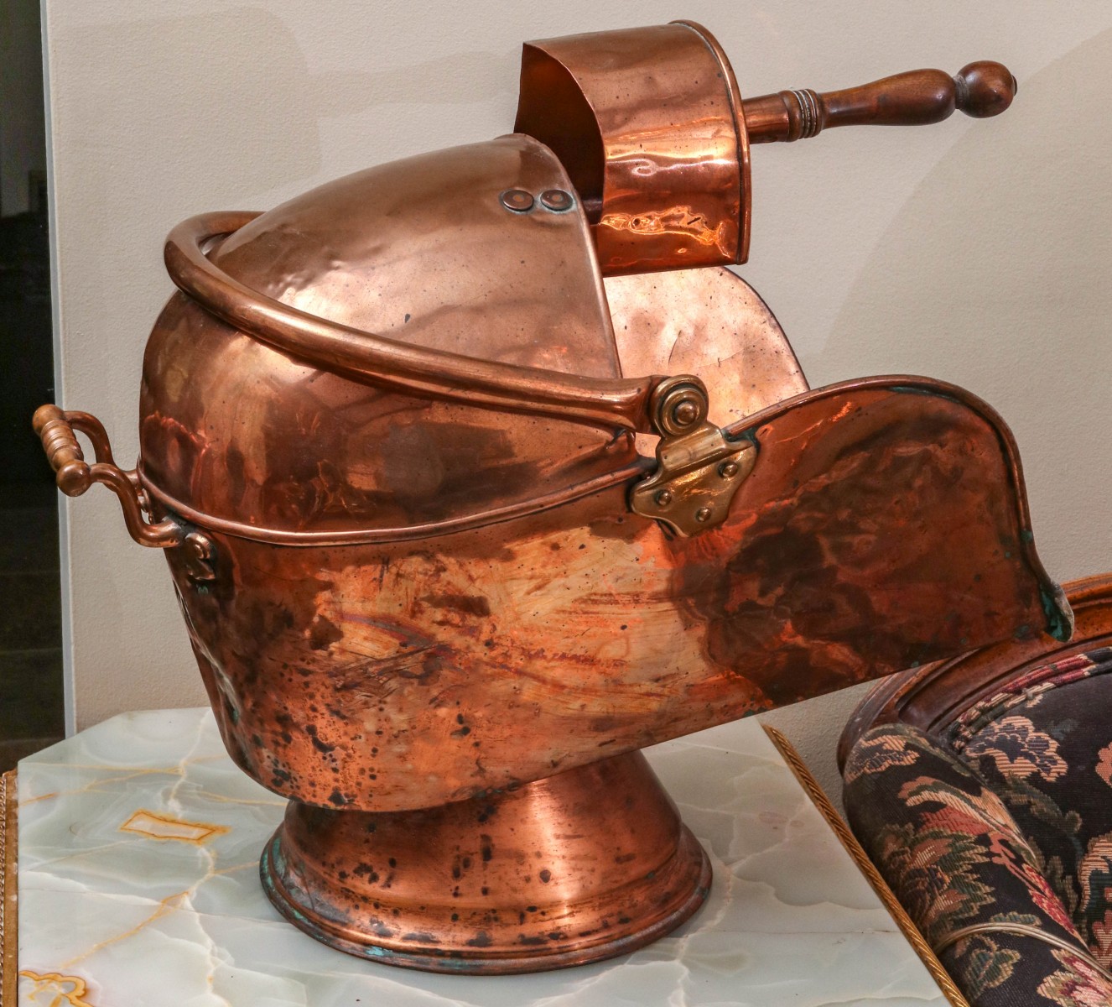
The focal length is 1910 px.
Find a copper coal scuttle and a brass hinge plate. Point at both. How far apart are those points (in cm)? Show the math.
Copper coal scuttle: pixel (542, 505), depth ≈ 87.6 cm
Brass hinge plate: pixel (693, 480), depth ≈ 88.5 cm
Difference in the image plane ≈ 7.1 cm
Depth difference = 88.5 − 87.6 = 0.9 cm
Distance = √(difference in the image plane² + depth difference²) = √(7.1² + 0.9²) = 7.2 cm
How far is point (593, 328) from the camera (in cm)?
88.7
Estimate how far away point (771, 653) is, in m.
0.930
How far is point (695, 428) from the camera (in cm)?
88.0
